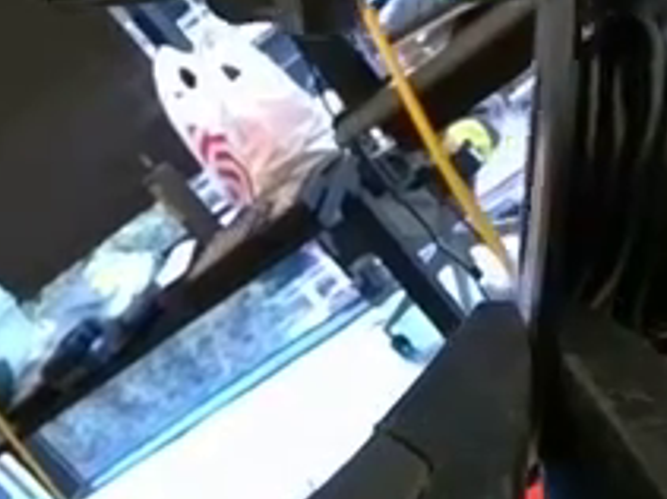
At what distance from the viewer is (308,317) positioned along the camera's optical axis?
12.126ft

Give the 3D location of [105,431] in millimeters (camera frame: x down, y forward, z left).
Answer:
(648, 3801, 811)

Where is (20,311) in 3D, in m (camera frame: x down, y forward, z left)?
(0.164, 2.887, 0.851)

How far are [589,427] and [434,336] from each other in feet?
9.96

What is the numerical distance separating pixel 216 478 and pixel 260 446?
182 mm

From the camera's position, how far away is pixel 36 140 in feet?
11.24

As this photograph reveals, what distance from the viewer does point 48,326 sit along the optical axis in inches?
99.69

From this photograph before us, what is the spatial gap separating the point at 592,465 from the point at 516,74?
2.963 ft

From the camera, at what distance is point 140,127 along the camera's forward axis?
3.38m

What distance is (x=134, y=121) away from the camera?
11.096ft

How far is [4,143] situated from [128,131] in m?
0.41

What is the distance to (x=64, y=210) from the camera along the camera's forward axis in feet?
11.40

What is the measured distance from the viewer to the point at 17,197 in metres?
3.48

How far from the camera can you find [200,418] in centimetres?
379.3

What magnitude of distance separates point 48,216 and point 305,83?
5.296ft

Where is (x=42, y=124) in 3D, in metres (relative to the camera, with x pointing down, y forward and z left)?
(-0.413, 3.408, 0.946)

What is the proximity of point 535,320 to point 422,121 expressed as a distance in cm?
86.8

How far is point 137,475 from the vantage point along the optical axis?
12.324 ft
